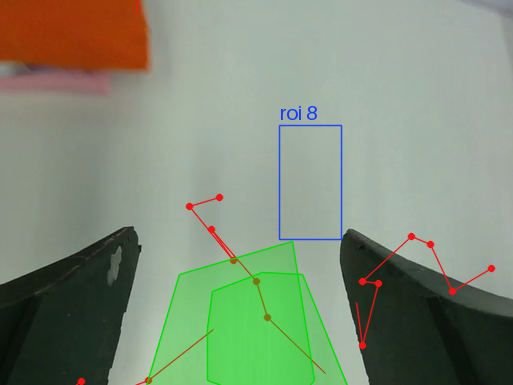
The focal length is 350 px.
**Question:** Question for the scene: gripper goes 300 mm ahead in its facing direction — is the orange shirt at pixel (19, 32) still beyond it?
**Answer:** no

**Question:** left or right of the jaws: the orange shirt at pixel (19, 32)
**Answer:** left

